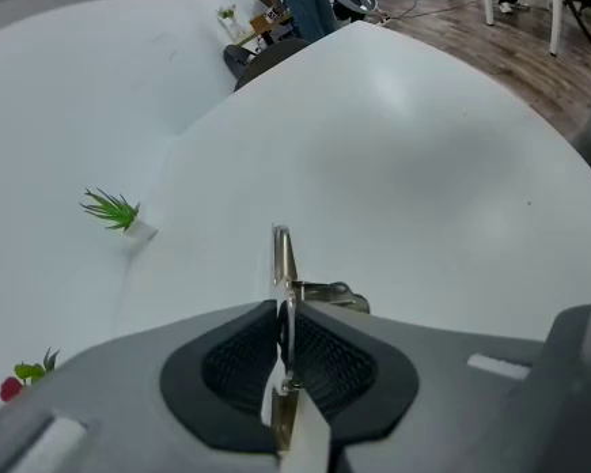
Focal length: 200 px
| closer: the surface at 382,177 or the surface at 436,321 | The surface at 436,321. |
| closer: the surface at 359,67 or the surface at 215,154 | The surface at 359,67. |
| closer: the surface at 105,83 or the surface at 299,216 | The surface at 299,216. |
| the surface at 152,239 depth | 12 inches. |
